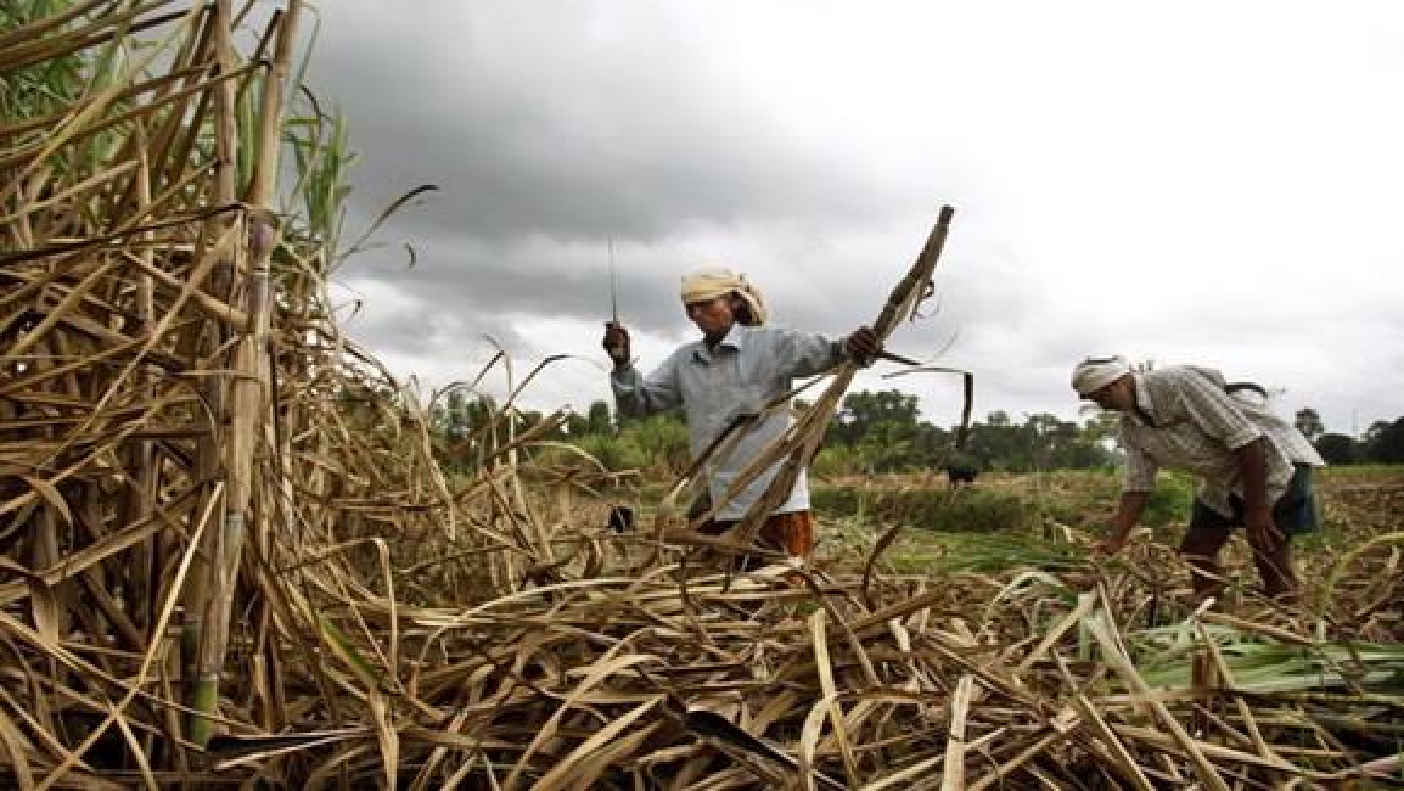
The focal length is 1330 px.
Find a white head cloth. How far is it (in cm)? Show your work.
Pixel: (721, 288)
Opposite edges: (682, 278), (765, 303)
Apparent span = √((765 - 682)² + (303 - 278)²) = 87 px
Real span ≈ 29.0 cm
Depth = focal length × real span / apparent span = 1330 × 29.0 / 87 = 443.3 cm
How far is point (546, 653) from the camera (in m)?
2.108
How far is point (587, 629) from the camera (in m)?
2.140
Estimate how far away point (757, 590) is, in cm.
224.2
